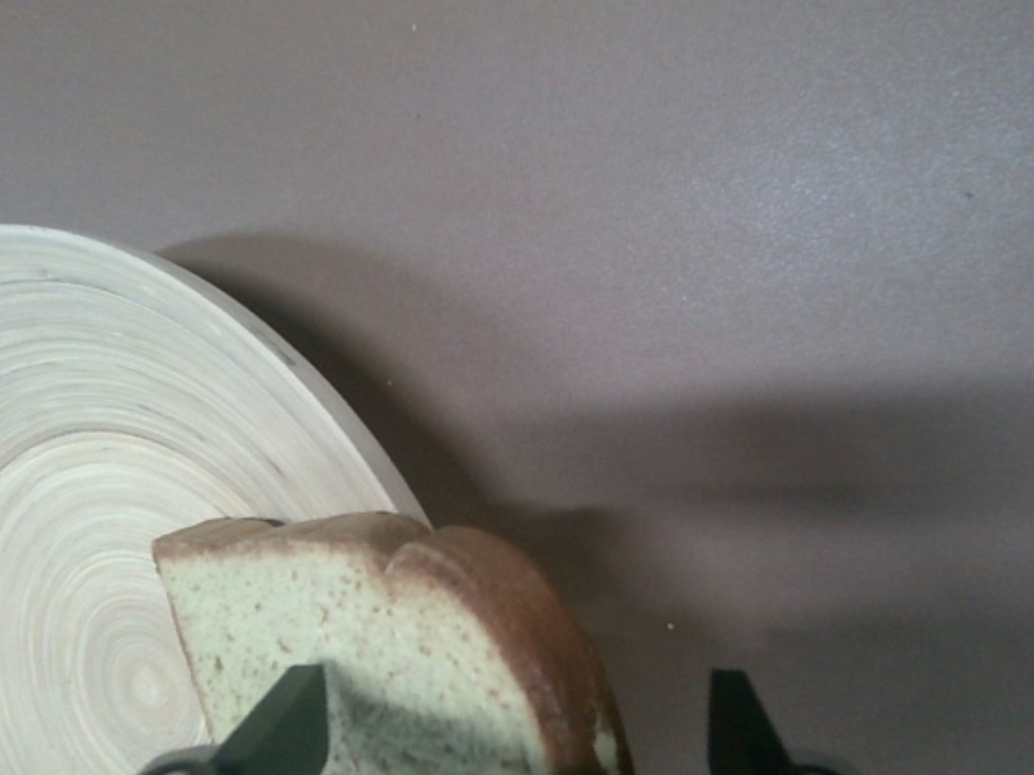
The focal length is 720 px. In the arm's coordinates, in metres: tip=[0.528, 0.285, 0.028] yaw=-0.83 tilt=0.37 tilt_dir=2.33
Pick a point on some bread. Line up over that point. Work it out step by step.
Bread: at (480, 759)
Where the gripper would land: (525, 694)
Offset right in the image ~ 0.006 m (measured in the arm's xy plane; from this camera angle, the point appears left of the landing spot)
Offset up in the image ~ 0.004 m
Image right, in the arm's axes = (cos(yaw), sin(yaw)) = (cos(-0.83), sin(-0.83)) = (0.675, -0.738)
Image up, in the arm's axes = (-sin(yaw), cos(yaw)) = (0.738, 0.675)
Move = offset right * image right + offset up * image up = 0.006 * (0.675, -0.738) + 0.004 * (0.738, 0.675) = (0.007, -0.002) m
New position = tip + move = (0.528, 0.285) + (0.007, -0.002) = (0.535, 0.283) m
Distance to move = sqrt(0.007**2 + (-0.002)**2) = 0.007 m
Lined up before the move (within 0.02 m)? 0.007 < 0.02, so yes
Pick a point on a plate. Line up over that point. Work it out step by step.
Plate: at (147, 411)
Where the gripper would land: (525, 694)
Offset right in the image ~ -0.128 m
Offset up in the image ~ 0.062 m
Image right, in the arm's axes = (cos(yaw), sin(yaw)) = (cos(-0.83), sin(-0.83)) = (0.675, -0.738)
Image up, in the arm's axes = (-sin(yaw), cos(yaw)) = (0.738, 0.675)
Move = offset right * image right + offset up * image up = -0.128 * (0.675, -0.738) + 0.062 * (0.738, 0.675) = (-0.041, 0.136) m
New position = tip + move = (0.528, 0.285) + (-0.041, 0.136) = (0.487, 0.421) m
Distance to move = sqrt((-0.041)**2 + 0.136**2) = 0.142 m
Lined up before the move (within 0.02 m)? 0.142 >= 0.02, so no
